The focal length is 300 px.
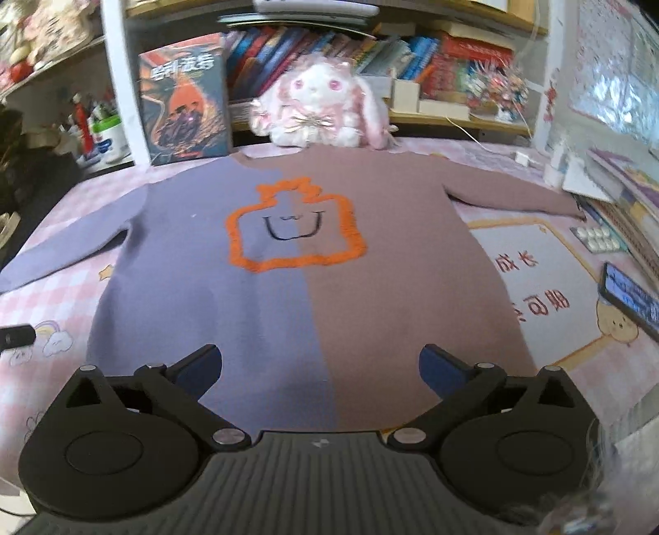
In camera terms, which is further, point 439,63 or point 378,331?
point 439,63

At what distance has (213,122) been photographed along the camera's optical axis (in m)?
0.456

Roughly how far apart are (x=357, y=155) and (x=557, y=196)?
35.1cm

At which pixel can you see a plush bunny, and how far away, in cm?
(321, 107), 44.3 cm

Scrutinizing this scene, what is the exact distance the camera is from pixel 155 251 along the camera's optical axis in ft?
0.969

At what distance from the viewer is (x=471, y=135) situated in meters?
0.574

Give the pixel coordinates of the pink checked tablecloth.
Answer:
(24, 304)

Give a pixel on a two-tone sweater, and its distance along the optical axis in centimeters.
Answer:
(312, 263), 27.5 centimeters

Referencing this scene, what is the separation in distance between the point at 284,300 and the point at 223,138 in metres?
0.368

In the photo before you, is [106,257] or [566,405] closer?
[566,405]

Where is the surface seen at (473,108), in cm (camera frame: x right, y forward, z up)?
(35.9, 57.4, 38.5)

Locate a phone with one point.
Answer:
[630,300]

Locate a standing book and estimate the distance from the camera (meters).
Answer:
[185,98], 0.431 meters

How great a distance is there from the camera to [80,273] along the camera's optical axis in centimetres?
28.4

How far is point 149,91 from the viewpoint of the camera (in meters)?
0.418

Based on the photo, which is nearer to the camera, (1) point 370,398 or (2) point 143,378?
(2) point 143,378

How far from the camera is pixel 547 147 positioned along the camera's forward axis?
56.7 cm

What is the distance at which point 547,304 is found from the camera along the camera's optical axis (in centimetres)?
23.7

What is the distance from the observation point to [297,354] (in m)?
0.208

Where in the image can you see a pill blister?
(599, 238)

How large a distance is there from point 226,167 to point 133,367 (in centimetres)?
33.6

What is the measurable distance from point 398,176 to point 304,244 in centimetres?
19.3

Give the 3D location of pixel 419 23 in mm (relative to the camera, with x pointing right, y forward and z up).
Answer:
(237, 510, 587)
